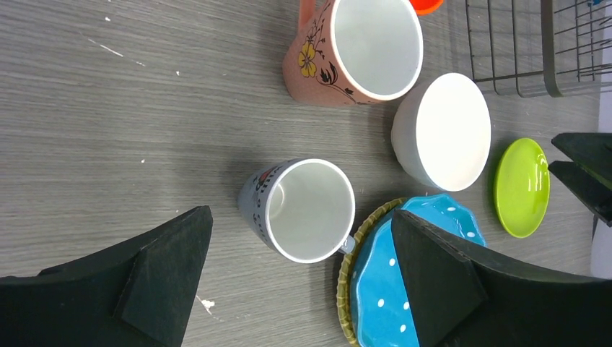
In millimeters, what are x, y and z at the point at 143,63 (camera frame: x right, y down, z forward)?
(-121, -83, 230)

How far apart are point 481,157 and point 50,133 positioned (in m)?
0.381

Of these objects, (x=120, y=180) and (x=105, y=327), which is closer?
(x=105, y=327)

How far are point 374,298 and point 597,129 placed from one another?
2.167ft

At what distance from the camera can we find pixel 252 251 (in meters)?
0.277

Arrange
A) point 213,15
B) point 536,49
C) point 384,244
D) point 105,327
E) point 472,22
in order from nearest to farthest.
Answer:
point 105,327, point 213,15, point 384,244, point 472,22, point 536,49

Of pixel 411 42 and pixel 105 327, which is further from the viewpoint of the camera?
pixel 411 42

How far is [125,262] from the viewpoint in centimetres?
8.0

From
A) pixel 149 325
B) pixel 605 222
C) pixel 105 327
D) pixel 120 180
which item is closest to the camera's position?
pixel 105 327

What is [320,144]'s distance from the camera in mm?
309

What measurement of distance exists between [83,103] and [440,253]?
23.9 cm

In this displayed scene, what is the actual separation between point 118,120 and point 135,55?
0.050 m

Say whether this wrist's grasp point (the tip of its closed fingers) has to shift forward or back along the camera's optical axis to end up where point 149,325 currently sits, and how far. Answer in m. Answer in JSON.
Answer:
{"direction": "back", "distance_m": 0.059}

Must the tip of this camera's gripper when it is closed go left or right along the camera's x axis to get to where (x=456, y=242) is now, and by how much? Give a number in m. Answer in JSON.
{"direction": "right", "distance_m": 0.050}

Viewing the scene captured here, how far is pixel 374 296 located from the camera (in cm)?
30.6

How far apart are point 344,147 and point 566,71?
50.9 centimetres

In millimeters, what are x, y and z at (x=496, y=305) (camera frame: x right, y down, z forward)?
(42, 29, 68)

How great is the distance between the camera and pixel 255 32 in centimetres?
27.2

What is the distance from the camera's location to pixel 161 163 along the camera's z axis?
0.783 ft

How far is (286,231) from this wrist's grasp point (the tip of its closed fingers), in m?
0.101

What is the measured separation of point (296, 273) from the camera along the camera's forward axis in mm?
300

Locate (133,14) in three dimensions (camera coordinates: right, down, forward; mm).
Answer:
(-126, -117, 226)

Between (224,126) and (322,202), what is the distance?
10.5cm

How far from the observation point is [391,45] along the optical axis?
0.244m

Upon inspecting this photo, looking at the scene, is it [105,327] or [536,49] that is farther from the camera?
[536,49]

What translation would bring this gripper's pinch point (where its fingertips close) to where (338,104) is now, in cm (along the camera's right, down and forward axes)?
(2.8, -7.2, 8.9)

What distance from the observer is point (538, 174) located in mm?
497
